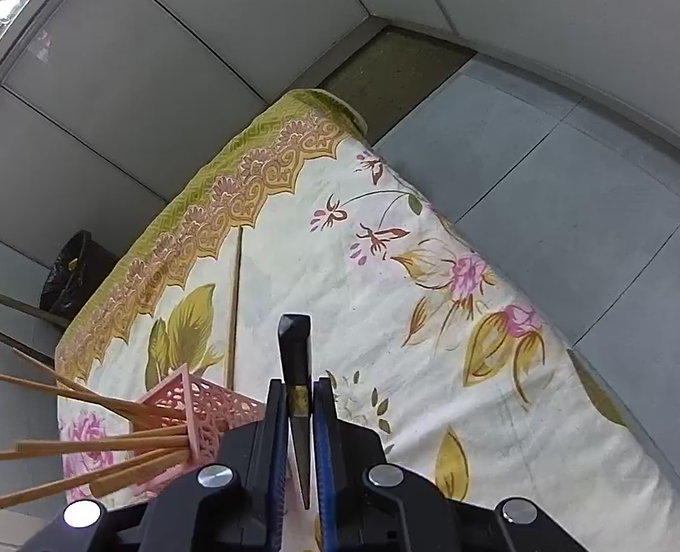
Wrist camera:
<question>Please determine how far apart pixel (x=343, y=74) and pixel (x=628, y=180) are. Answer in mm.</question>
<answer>I'd say 844 mm.</answer>
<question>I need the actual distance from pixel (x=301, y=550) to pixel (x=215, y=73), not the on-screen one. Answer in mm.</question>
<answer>Approximately 1062 mm.</answer>
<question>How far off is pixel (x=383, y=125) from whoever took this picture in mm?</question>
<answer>That's 931 mm.</answer>
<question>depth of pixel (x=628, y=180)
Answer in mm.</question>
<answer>551 mm.</answer>
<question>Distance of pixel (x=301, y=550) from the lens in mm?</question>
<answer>It's roughly 266 mm from the lens.</answer>
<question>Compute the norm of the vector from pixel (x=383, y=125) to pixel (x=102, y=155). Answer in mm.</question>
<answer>Around 720 mm.</answer>
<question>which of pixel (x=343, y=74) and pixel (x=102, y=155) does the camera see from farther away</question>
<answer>Pixel (x=343, y=74) is deeper.</answer>
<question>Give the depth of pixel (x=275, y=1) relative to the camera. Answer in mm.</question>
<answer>926 mm from the camera.</answer>
